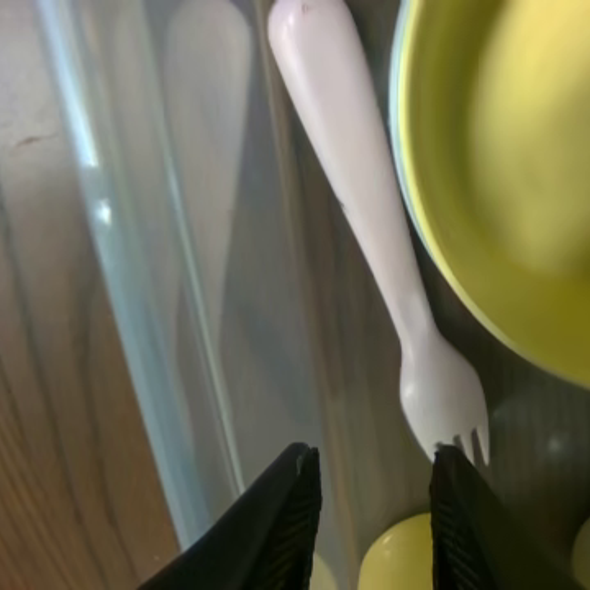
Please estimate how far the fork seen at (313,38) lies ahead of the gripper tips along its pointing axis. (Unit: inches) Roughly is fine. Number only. 3
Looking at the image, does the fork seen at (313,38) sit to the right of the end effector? no
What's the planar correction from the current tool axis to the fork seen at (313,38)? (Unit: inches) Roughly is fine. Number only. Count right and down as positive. [-1, -3]
